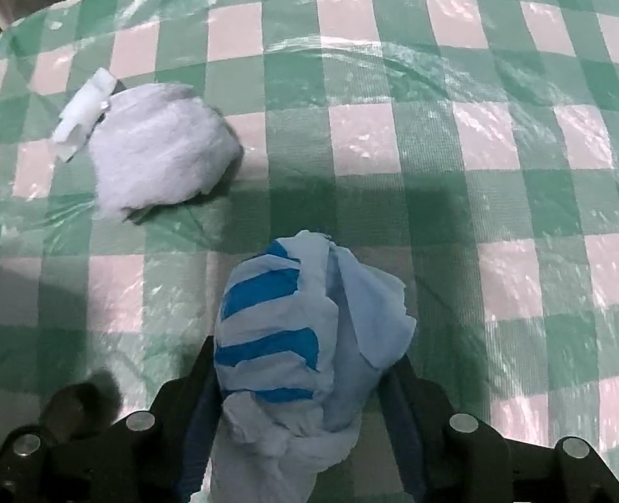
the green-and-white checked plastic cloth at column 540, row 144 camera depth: 16.6 cm
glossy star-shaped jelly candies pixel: no glossy star-shaped jelly candies visible
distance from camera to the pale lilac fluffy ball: 13.6 cm
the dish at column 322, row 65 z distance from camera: not in view
